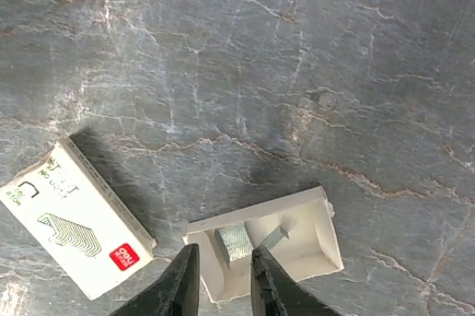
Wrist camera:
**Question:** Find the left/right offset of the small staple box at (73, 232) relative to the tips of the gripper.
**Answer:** Left by 53 millimeters.

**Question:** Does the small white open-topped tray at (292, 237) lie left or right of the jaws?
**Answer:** Right.

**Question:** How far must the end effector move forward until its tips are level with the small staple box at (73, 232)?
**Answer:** 8 millimeters.

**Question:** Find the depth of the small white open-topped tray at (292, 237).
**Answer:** 165 millimeters.

